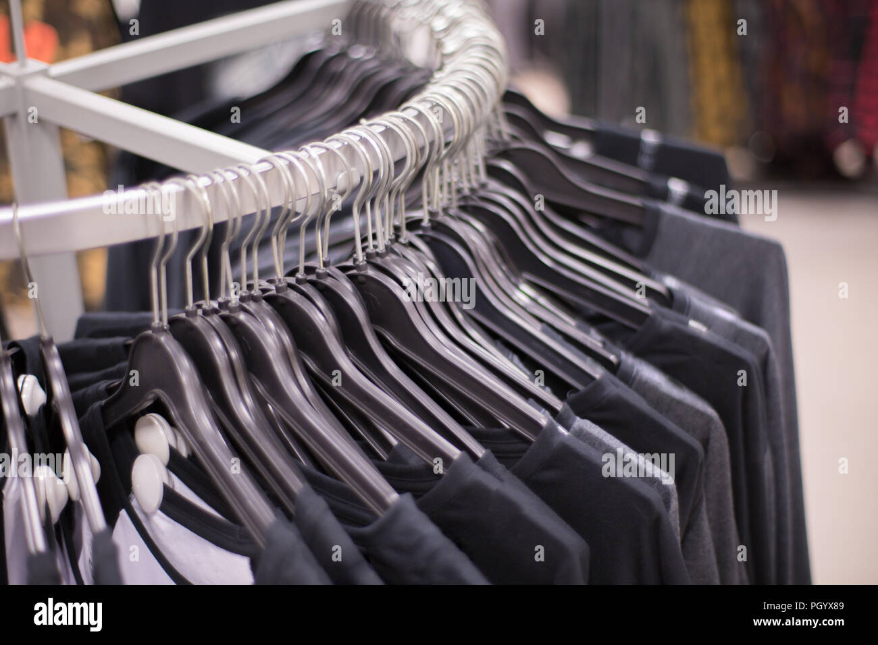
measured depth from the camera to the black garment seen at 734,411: 111 centimetres
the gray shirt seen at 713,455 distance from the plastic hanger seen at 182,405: 48 centimetres
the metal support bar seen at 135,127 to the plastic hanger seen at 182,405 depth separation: 15 centimetres
